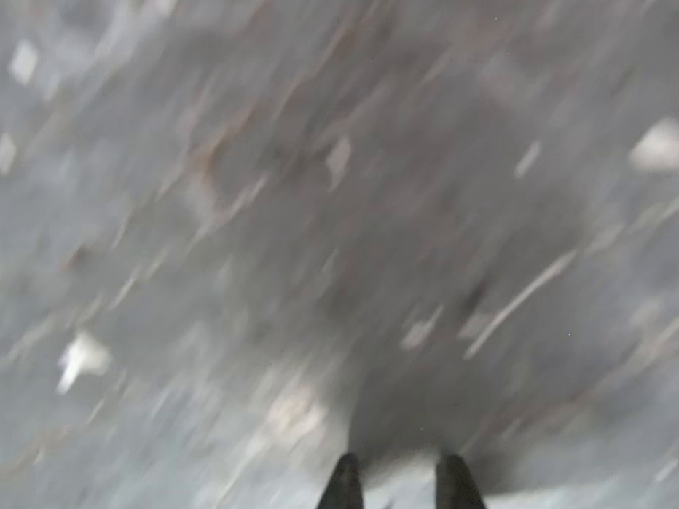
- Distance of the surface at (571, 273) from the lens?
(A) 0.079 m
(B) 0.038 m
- (A)
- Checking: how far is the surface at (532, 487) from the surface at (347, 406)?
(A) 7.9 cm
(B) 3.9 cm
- (B)
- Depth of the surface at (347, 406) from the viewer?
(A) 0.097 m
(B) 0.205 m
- (A)
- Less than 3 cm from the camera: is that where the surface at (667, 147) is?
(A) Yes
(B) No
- (B)
